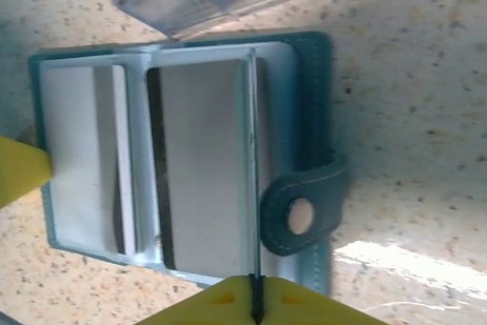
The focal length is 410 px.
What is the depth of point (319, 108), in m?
0.145
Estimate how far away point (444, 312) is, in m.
0.137
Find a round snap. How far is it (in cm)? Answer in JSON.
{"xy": [300, 212], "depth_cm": 12.3}
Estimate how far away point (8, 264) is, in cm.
25.8
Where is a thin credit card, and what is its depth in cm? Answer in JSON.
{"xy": [205, 164], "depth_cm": 16.1}
